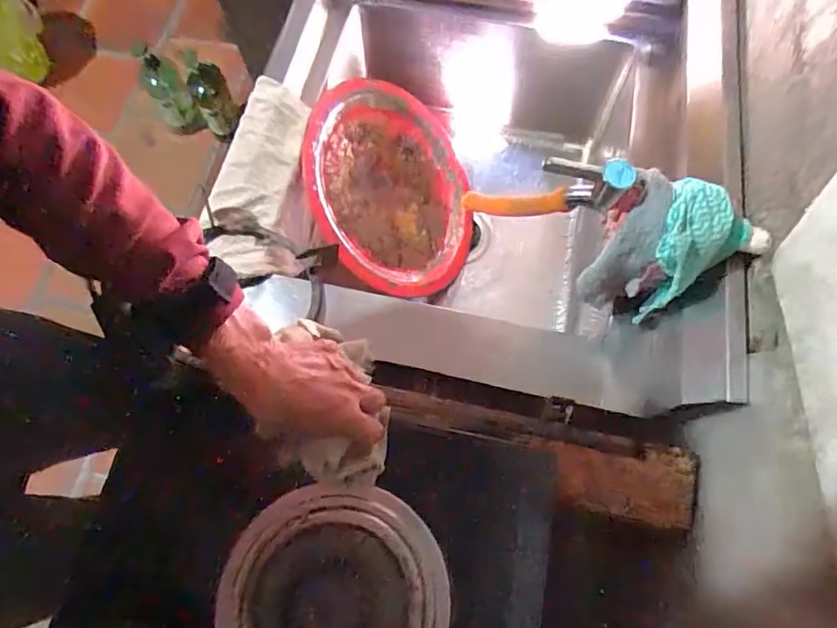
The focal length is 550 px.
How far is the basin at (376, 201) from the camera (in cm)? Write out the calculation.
Edge pixels: (388, 82), (388, 295)
Actual span ≈ 33.1 cm
Span in pixels = 295 − 82 = 213 px
Depth = focal length × actual span ÷ span in pixels = 550 × 33.1 ÷ 213 = 85.5 cm
